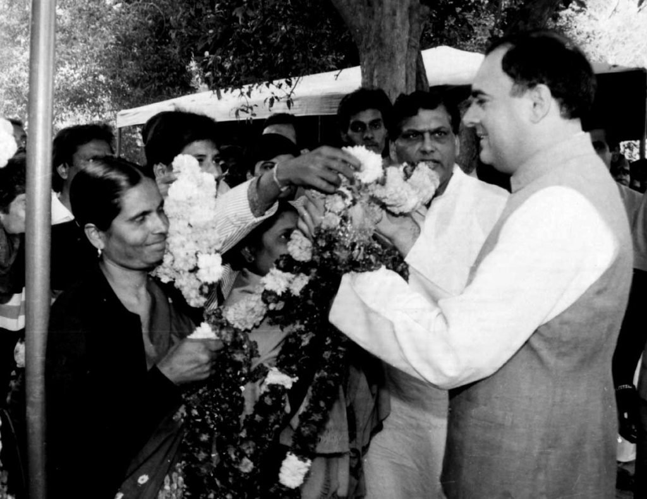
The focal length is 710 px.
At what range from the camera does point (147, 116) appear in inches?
535

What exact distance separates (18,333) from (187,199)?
1196mm

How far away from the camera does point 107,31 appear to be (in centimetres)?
909

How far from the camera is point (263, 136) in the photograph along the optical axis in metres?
4.66

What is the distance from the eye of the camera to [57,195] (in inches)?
152

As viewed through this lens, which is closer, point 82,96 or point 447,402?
point 447,402

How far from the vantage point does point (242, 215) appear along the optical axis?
2520mm

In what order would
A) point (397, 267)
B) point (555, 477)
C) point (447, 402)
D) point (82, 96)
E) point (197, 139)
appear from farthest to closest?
point (82, 96) → point (197, 139) → point (447, 402) → point (397, 267) → point (555, 477)

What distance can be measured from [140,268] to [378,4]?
3392mm

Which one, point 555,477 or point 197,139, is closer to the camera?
point 555,477

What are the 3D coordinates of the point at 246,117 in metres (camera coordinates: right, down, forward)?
(-1.32, -2.25, 12.06)

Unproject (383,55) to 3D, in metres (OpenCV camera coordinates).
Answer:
(0.44, -1.40, 5.13)

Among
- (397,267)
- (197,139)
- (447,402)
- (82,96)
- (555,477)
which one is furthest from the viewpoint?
(82,96)

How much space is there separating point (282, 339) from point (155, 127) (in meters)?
1.57

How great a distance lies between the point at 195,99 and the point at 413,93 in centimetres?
1002

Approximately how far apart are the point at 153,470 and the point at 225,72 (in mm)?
4588

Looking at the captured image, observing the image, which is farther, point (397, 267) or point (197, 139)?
point (197, 139)

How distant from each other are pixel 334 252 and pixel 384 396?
3.32 ft

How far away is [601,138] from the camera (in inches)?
188

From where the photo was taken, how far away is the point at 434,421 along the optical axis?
9.36 feet

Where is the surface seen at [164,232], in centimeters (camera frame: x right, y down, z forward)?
(-54, -6, 240)

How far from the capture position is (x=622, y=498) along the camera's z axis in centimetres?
448

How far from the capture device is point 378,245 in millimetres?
2229
